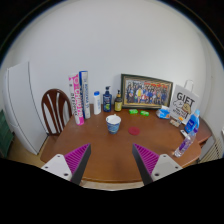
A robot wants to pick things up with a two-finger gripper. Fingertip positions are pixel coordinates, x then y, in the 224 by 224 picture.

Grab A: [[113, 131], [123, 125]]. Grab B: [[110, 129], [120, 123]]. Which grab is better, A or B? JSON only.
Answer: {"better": "B", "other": "slips"}

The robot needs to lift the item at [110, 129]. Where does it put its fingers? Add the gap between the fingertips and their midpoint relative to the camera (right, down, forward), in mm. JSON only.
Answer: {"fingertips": [[106, 125], [120, 125]], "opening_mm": 90, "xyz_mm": [4, 87, 545]}

